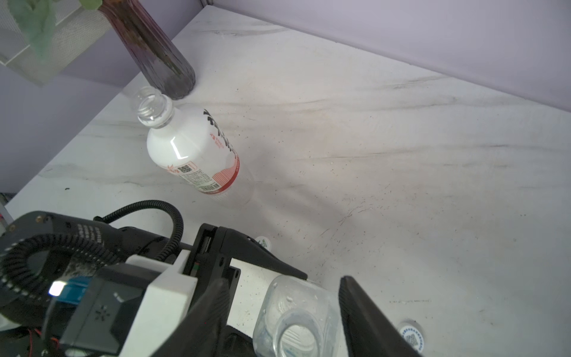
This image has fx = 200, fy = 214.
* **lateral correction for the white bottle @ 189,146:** left
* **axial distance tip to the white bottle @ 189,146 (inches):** 4.8
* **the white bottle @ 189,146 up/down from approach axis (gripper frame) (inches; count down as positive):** -0.9
